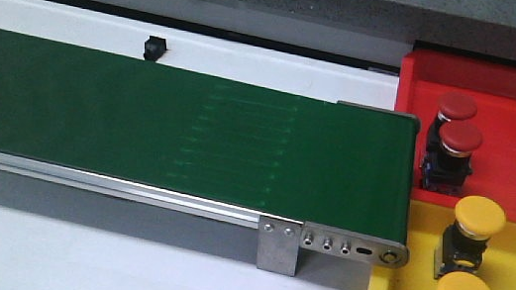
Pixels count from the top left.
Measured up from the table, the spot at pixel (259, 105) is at 7.1 centimetres.
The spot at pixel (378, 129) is 7.1 centimetres above the table.
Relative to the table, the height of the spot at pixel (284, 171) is 7.0 centimetres.
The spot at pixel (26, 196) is 0.0 centimetres above the table.
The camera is 34.7 centimetres above the table.
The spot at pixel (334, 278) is 0.0 centimetres above the table.
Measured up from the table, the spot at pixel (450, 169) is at 4.5 centimetres.
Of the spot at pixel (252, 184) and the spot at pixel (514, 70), the spot at pixel (514, 70) is lower.
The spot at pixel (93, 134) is 7.0 centimetres above the table.
